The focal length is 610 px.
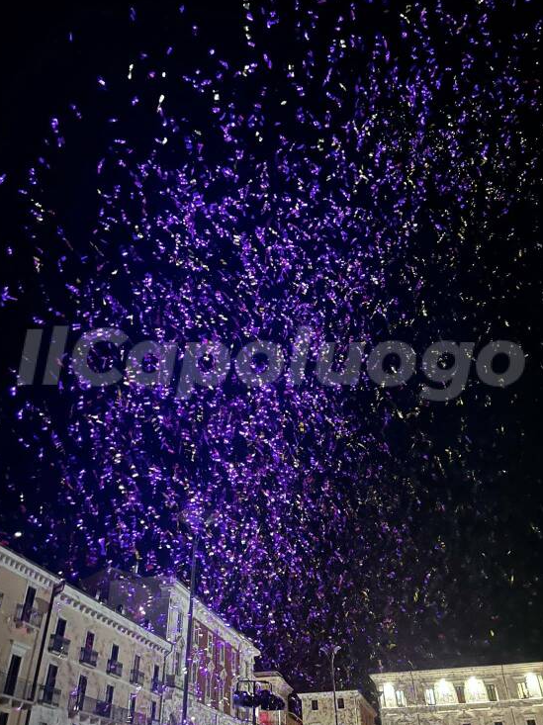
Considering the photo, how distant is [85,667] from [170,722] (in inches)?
413

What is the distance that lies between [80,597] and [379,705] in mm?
39064

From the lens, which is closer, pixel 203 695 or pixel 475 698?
pixel 203 695

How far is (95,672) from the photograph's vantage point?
1116 inches

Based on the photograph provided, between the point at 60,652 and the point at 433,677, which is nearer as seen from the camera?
the point at 60,652

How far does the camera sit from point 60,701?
83.4 feet

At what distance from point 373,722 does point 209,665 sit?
39935 millimetres

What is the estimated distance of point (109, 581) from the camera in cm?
3705

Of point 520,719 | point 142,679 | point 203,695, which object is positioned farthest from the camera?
point 520,719

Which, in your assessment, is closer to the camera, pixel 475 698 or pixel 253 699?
pixel 253 699

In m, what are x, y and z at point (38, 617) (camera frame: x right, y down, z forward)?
(-9.47, 10.39, 24.75)

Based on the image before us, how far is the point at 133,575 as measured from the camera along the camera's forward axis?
125 feet

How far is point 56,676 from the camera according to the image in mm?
25561

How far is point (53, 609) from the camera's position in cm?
2593

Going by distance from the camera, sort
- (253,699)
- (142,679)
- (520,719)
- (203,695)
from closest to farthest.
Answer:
1. (253,699)
2. (142,679)
3. (203,695)
4. (520,719)

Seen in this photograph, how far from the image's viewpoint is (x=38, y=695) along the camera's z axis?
23983mm

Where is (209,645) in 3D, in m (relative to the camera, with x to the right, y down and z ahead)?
(-4.44, 20.21, 43.48)

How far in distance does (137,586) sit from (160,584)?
1391 millimetres

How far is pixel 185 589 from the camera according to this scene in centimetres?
3981

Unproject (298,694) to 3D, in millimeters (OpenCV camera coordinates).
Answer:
(2772, 34651, 63518)

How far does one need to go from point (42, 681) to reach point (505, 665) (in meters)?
44.3

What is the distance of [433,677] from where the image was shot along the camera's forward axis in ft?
181

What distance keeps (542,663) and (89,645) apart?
4305 centimetres
